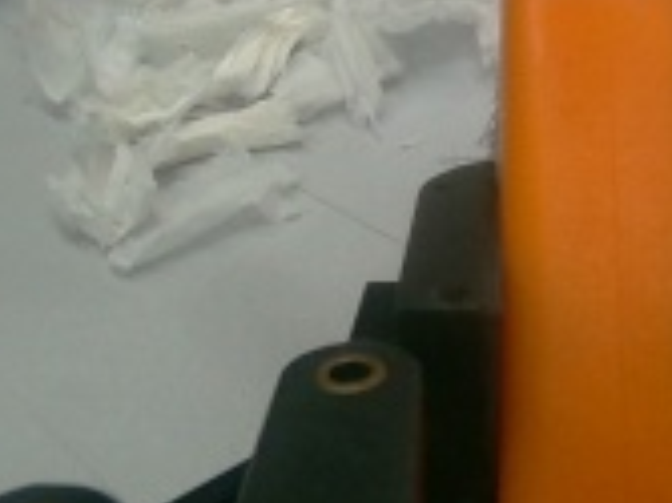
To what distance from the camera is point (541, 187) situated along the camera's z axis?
0.285 ft

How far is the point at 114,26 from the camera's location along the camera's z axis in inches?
12.65

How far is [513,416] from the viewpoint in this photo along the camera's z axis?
8.0 centimetres

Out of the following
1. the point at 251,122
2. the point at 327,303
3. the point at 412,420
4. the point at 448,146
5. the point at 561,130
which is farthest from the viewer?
the point at 251,122

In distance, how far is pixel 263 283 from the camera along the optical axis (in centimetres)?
25.1

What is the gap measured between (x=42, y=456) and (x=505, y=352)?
0.584ft

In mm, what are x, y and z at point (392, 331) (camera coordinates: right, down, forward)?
(6, 7, 83)

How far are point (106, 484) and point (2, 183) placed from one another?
132 millimetres

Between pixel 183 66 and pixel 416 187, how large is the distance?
0.317 ft

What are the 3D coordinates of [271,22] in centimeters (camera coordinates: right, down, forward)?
(-2.1, -8.0, 30.8)

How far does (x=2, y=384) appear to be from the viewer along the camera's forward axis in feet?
0.83

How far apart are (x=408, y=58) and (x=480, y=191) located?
0.21 metres

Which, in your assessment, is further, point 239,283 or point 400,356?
point 239,283

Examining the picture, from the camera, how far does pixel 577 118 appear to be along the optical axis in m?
0.09

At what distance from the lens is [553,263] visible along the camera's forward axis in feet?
0.27

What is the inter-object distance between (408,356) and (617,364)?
2.0 centimetres

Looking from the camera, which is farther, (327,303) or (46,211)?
(46,211)

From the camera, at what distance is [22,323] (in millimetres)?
267

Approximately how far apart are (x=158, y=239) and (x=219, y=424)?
0.234ft

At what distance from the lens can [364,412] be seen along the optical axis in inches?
2.65

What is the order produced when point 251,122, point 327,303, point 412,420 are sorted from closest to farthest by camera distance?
1. point 412,420
2. point 327,303
3. point 251,122

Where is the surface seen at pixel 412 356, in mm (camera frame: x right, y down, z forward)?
(7, 9, 74)

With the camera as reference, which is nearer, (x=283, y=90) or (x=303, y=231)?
(x=303, y=231)
